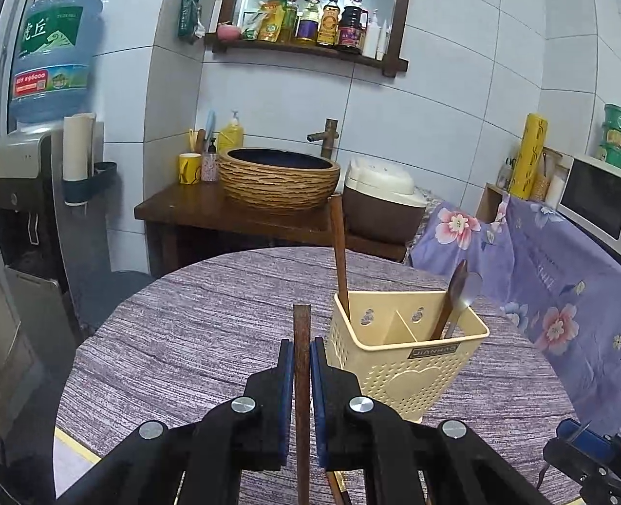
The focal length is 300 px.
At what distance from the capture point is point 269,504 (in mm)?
198

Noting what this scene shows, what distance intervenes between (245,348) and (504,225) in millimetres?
1045

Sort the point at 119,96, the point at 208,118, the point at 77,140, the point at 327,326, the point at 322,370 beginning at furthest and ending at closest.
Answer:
1. the point at 208,118
2. the point at 119,96
3. the point at 77,140
4. the point at 327,326
5. the point at 322,370

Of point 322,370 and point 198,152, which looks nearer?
point 322,370

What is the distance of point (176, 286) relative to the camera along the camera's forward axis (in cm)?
46.5

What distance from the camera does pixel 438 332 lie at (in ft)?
0.969

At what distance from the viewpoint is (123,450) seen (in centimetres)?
5.0

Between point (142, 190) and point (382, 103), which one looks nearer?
point (142, 190)

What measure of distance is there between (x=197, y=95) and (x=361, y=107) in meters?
0.650

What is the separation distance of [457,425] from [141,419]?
0.314m

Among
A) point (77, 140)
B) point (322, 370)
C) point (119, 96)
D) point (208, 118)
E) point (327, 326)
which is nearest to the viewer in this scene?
point (322, 370)

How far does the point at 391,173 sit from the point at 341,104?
498 millimetres

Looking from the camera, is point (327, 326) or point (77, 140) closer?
point (327, 326)

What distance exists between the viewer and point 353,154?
1150mm

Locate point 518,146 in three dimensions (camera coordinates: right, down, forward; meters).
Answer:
(0.969, -0.509, 1.081)

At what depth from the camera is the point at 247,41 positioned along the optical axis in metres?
0.871

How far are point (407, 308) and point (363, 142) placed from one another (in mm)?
982

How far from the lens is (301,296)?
50.8 centimetres

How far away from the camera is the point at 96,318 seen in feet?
2.240

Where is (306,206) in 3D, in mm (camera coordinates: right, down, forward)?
(-11, -130, 847)

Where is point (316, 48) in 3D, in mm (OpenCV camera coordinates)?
(27, -727, 884)

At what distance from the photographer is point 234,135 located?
105.4 cm

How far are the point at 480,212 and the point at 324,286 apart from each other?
1.034m
